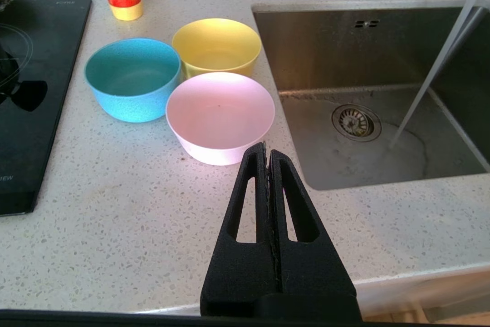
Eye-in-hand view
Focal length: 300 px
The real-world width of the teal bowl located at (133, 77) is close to 10.9 cm.
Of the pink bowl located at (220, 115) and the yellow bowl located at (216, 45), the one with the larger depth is the yellow bowl.
